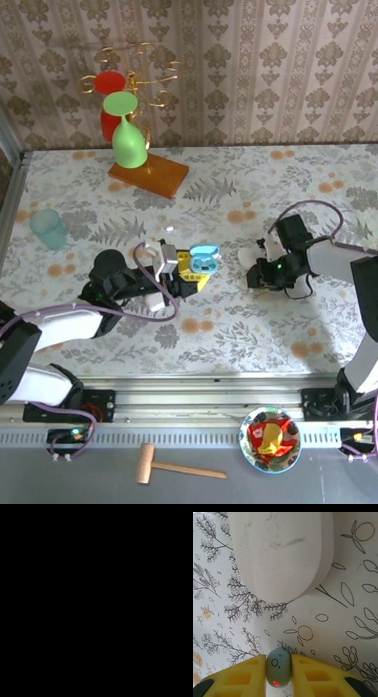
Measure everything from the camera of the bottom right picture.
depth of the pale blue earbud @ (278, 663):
8.5 cm
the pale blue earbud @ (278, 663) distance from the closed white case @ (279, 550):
6.1 cm
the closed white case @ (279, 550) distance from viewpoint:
5.3 cm
